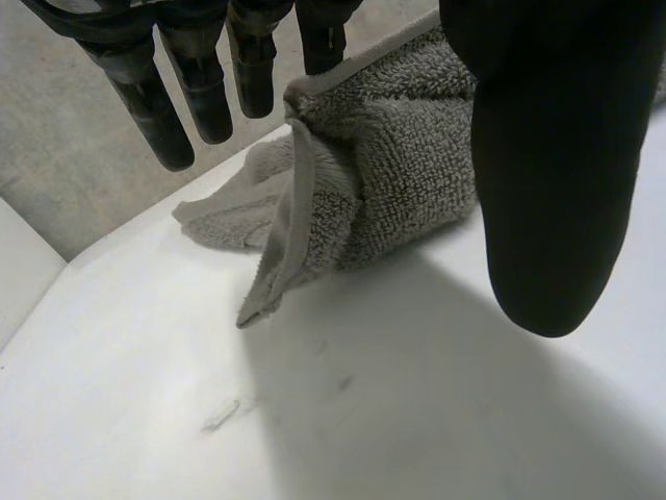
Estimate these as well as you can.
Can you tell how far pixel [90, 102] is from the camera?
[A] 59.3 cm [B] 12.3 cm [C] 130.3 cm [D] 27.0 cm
[A]
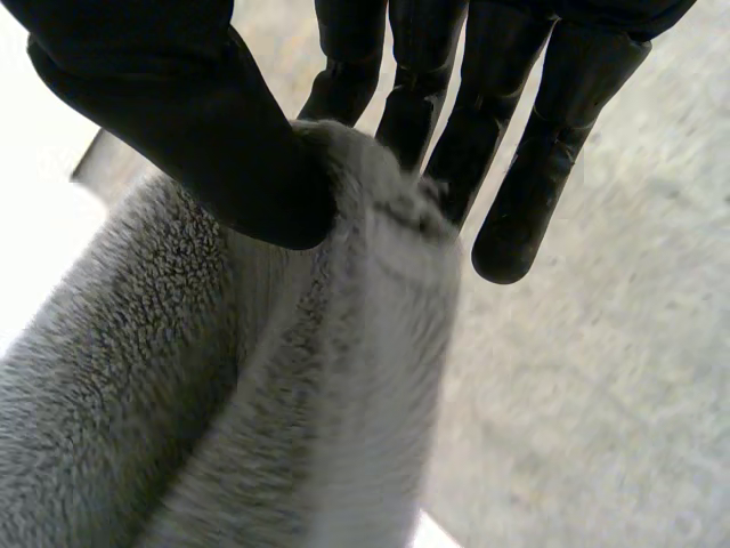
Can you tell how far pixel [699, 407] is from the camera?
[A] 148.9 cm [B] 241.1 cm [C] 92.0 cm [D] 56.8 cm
[D]
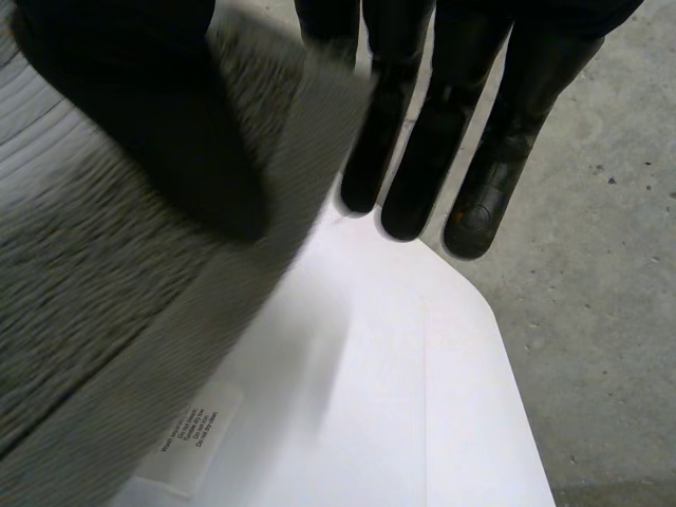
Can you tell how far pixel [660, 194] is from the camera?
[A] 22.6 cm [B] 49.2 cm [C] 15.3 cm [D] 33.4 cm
[B]
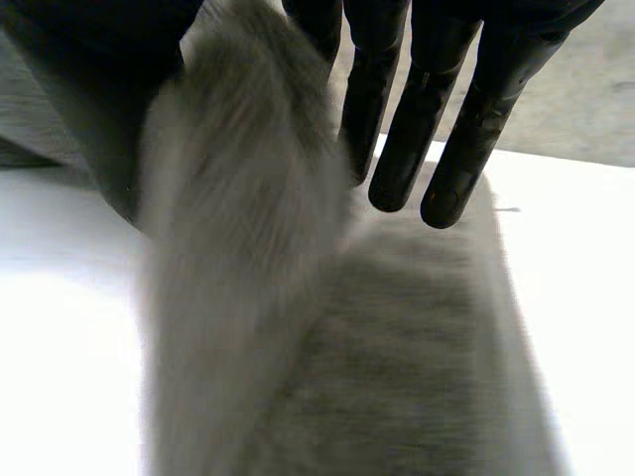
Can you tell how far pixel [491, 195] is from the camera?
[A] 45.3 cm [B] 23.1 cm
[A]
